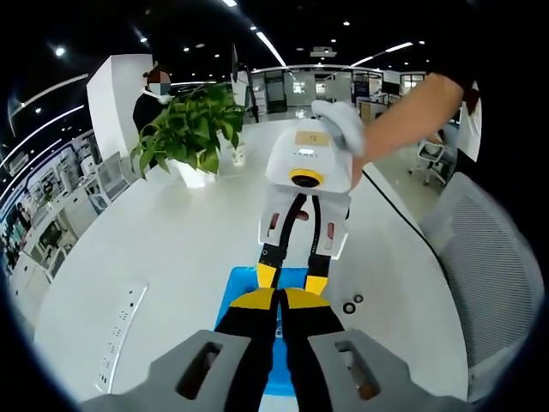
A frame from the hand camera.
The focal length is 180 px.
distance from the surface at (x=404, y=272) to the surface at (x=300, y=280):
18.8 cm
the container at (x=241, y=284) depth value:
24.8 cm
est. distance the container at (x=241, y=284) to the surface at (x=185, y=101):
53.9 cm
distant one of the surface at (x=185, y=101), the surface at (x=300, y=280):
the surface at (x=185, y=101)
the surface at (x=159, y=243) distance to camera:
37.1 cm
